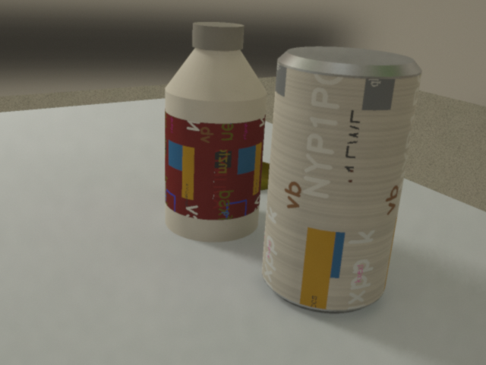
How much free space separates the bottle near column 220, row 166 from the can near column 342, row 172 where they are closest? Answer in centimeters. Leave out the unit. 3.2
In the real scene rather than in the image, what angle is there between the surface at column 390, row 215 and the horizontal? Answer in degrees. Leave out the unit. 90
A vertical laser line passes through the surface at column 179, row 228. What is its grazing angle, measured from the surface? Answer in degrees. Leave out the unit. 0
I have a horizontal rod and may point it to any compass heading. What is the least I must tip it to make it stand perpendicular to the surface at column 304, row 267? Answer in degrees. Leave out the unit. 0
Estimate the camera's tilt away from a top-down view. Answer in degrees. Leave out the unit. 69
